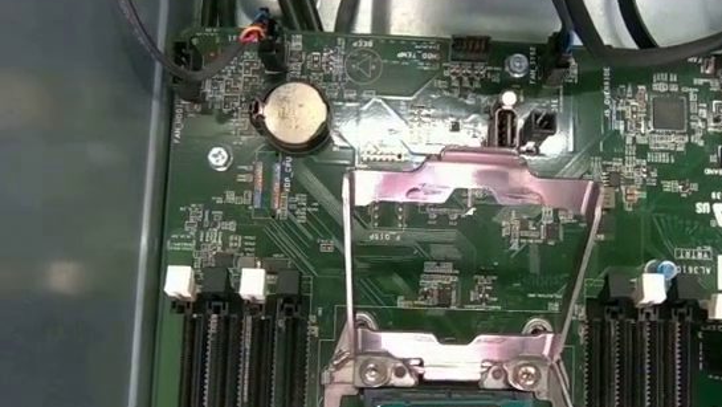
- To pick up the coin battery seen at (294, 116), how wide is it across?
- 2.2 centimeters
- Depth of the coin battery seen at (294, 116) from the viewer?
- 16.3 centimeters
